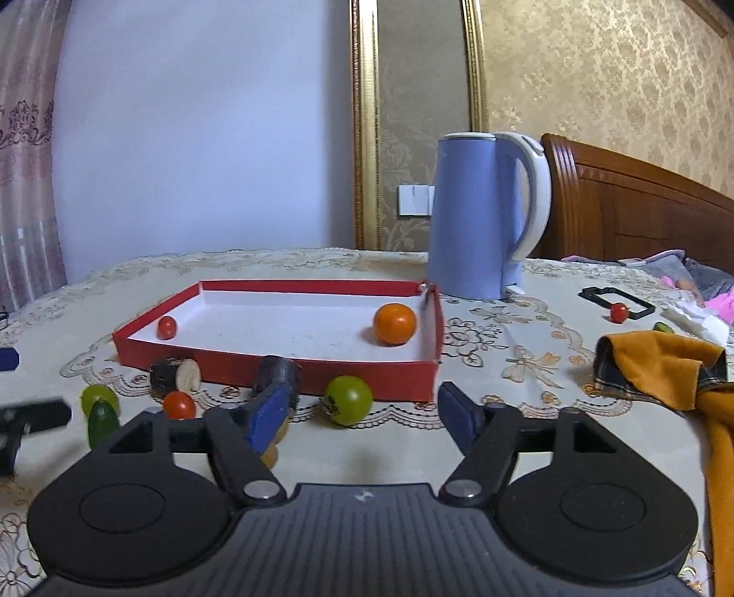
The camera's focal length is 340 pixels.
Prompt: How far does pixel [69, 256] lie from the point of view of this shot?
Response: Looks like 102 cm.

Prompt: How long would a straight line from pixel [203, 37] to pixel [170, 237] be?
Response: The distance is about 73 cm.

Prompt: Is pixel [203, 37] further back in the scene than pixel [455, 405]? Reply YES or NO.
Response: YES.

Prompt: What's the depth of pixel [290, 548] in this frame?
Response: 4 cm from the camera.

